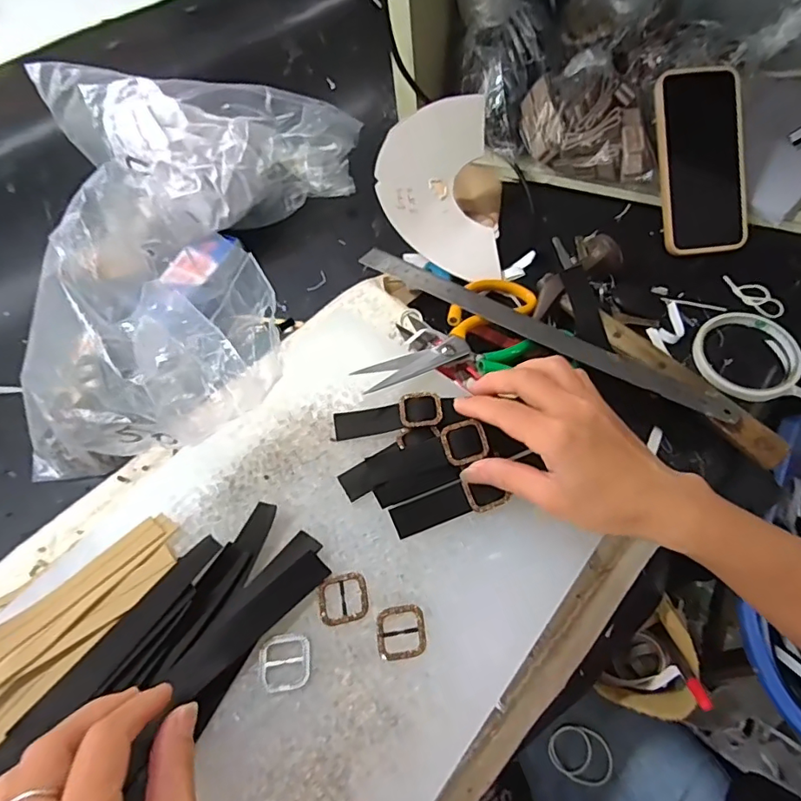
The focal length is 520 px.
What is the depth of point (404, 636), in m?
0.299
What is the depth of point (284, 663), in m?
0.290
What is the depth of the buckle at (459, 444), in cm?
33.7
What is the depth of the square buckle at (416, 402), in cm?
35.8
